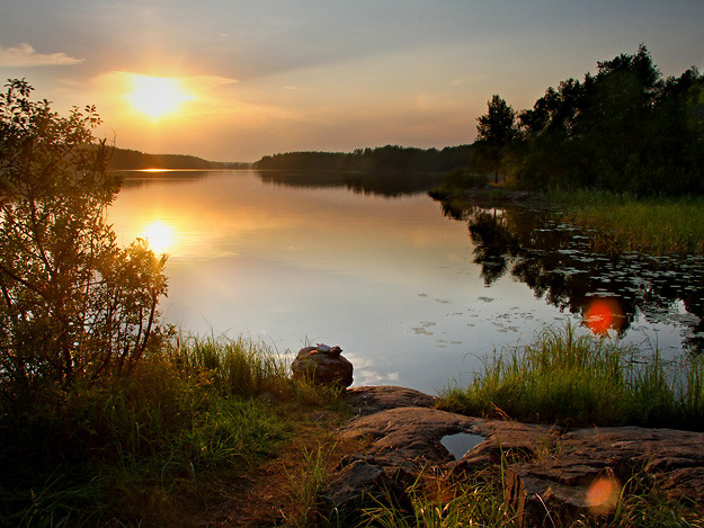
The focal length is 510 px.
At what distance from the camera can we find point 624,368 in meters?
7.78

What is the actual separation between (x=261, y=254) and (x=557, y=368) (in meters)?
14.0

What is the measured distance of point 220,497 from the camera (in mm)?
3816

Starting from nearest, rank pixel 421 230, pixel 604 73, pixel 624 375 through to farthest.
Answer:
pixel 624 375 < pixel 421 230 < pixel 604 73

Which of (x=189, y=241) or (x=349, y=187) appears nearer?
(x=189, y=241)

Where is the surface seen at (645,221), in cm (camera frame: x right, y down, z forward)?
(1155, -168, 1994)

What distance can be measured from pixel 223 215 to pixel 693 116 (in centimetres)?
3503

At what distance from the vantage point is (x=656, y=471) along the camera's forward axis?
13.2ft

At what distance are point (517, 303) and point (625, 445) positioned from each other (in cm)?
812

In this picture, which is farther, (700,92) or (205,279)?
(700,92)

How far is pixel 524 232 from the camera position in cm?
2586

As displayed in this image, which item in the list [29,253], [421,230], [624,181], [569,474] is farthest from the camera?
[624,181]

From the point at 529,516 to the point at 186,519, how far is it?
227 centimetres

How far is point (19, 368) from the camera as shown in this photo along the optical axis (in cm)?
402

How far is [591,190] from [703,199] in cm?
1031

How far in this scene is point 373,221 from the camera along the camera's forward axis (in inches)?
1270

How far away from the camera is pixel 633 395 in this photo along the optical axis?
631 centimetres

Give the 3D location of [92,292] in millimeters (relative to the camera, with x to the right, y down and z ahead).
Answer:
(-2320, 252, 4624)

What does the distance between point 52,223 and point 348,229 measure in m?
23.7

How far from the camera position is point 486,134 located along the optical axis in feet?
209

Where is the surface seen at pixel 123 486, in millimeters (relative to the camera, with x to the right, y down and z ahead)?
(-1583, 1544, 3570)

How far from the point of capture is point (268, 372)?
6763 mm

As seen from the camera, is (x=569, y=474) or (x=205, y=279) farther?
(x=205, y=279)
